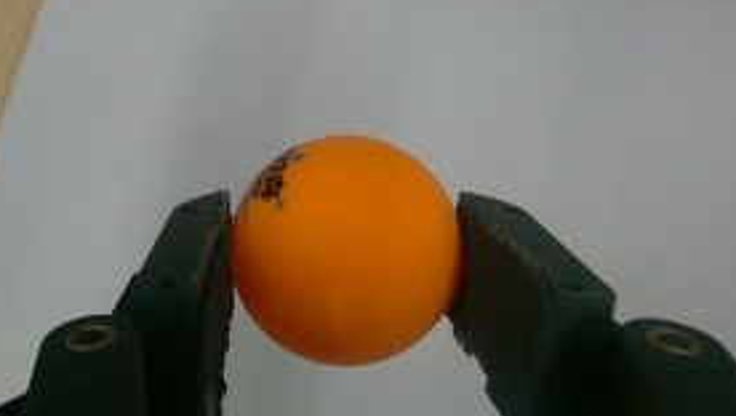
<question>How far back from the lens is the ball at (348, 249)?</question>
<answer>78 mm.</answer>
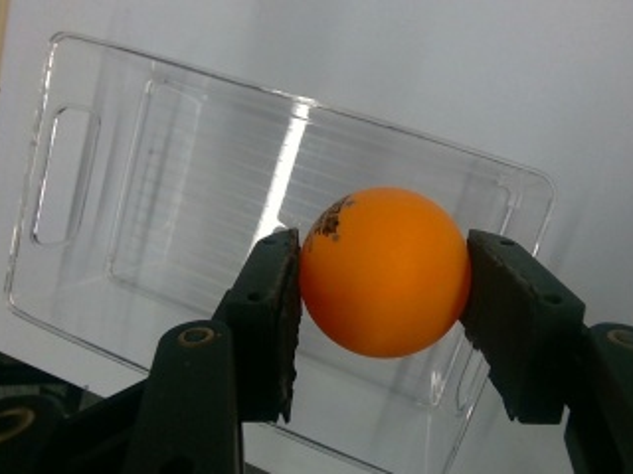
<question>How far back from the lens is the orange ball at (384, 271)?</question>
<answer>75 mm.</answer>
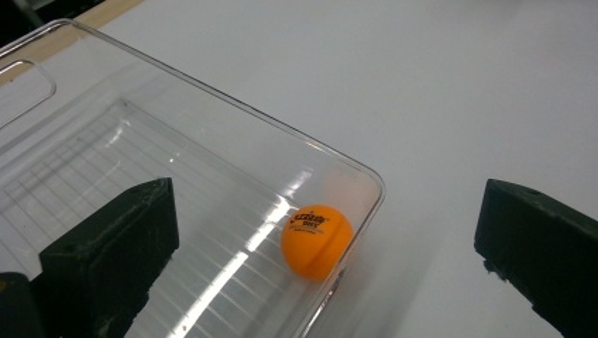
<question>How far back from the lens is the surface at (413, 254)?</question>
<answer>190 mm.</answer>
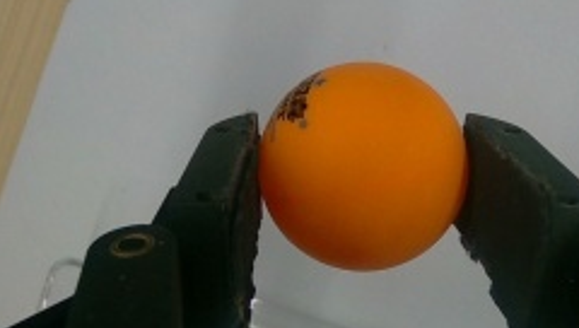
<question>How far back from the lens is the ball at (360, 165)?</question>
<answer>78 mm.</answer>
